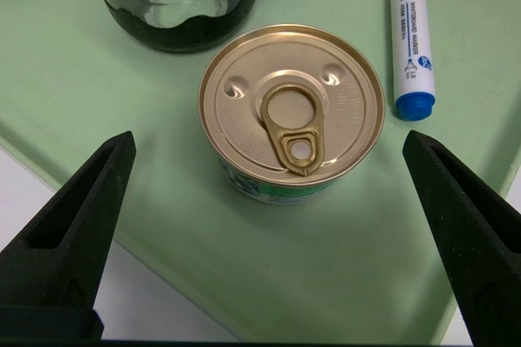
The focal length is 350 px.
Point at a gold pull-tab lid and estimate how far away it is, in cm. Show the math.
Pixel: (298, 142)
Edge pixels: (269, 137), (322, 122)
Span in pixels = sqrt((322 - 269)^2 + (137 - 122)^2) = 55 px
Actual span: about 1.9 cm
Depth = focal length * actual span / span in pixels = 350 * 1.9 / 55 = 12.1 cm
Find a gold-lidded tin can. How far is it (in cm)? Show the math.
Pixel: (291, 94)
Edge pixels: (213, 146), (374, 71)
Span in pixels = sqrt((374 - 213)^2 + (146 - 71)^2) = 178 px
Actual span: about 6.6 cm
Depth = focal length * actual span / span in pixels = 350 * 6.6 / 178 = 13.0 cm
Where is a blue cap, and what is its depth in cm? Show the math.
Pixel: (413, 103)
Edge pixels: (415, 92), (415, 120)
Span in pixels = 120 - 92 = 28 px
Actual span: about 1.2 cm
Depth = focal length * actual span / span in pixels = 350 * 1.2 / 28 = 15.0 cm
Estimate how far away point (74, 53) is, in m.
0.179
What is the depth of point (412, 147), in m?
0.118
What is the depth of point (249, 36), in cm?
13.4
